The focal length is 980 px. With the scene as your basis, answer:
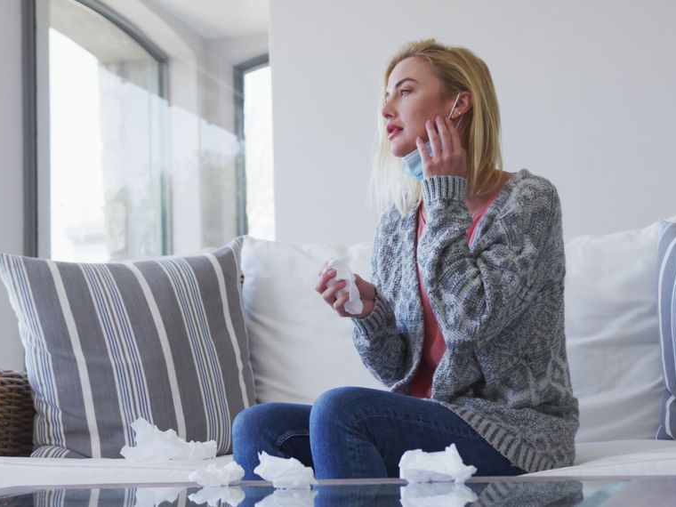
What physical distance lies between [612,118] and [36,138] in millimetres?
1968

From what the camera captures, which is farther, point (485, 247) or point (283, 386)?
point (283, 386)

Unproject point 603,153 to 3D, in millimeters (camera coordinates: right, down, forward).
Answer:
(676, -255, 2471)

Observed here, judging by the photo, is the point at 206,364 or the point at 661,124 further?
the point at 661,124

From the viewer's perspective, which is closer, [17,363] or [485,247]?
[485,247]

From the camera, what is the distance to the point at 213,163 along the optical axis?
10.7 ft

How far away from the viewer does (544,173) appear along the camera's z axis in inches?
99.3

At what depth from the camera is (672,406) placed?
1.81 m

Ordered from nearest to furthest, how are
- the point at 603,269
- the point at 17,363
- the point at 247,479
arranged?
1. the point at 247,479
2. the point at 603,269
3. the point at 17,363

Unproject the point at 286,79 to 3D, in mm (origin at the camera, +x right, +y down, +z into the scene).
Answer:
(-146, -498, 2809)

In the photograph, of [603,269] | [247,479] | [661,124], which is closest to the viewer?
[247,479]

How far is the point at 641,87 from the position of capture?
8.04ft

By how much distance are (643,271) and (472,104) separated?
1.79 feet

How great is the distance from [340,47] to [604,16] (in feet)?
2.38

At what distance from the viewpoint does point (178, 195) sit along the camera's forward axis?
3.31 metres

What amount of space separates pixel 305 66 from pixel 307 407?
4.73 feet

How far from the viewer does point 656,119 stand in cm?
243

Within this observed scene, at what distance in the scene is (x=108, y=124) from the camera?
134 inches

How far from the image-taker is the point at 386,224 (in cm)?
185

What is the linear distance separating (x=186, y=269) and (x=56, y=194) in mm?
1483

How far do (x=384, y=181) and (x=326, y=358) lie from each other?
44 centimetres

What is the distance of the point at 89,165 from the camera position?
3.42m

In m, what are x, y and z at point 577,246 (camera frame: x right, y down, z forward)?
(0.51, -0.01, 2.07)
